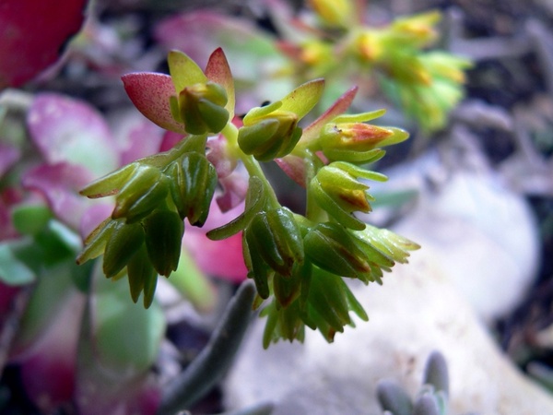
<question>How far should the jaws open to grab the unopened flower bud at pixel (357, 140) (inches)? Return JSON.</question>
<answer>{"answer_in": 0.2}</answer>
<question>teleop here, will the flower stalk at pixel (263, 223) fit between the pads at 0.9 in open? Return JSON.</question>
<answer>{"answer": false}</answer>
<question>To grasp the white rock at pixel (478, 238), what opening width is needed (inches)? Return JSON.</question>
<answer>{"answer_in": 1.3}</answer>
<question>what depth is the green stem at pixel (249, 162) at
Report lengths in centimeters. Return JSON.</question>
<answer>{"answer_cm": 10.9}</answer>
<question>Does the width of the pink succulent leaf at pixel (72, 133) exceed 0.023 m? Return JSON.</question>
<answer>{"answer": false}</answer>
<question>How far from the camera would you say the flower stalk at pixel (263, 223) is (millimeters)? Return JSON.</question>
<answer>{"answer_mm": 102}</answer>
